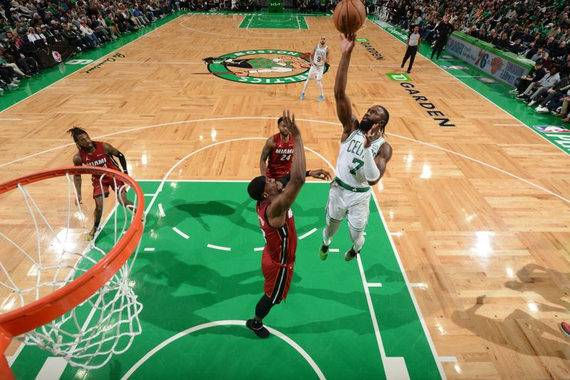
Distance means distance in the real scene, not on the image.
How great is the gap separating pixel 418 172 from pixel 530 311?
327 centimetres

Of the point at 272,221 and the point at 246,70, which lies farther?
the point at 246,70

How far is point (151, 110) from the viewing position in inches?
358

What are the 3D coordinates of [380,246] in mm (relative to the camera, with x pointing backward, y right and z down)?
(-4875, 1429, 845)

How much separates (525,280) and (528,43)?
1349cm

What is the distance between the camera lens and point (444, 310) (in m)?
3.98

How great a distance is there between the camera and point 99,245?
478cm

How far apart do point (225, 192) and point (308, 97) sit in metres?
5.47

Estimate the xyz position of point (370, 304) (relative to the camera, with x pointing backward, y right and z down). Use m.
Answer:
(-4.03, 1.05, 1.41)

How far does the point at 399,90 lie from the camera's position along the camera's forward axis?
1098 cm

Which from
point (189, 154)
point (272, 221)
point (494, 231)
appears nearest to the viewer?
point (272, 221)

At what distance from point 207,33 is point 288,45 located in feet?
17.2

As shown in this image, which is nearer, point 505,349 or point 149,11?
point 505,349

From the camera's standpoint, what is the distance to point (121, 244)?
2.28 meters

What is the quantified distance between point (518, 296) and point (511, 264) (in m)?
0.60

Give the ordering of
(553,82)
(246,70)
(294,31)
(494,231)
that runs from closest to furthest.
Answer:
(494,231) → (553,82) → (246,70) → (294,31)

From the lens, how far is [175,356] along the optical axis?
346 cm

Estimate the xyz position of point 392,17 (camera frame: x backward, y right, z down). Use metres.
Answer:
(-23.08, 7.62, -12.20)

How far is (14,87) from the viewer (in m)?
10.5

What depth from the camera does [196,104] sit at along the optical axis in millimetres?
9547

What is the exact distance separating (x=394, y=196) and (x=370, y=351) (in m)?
3.12

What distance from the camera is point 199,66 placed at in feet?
42.2
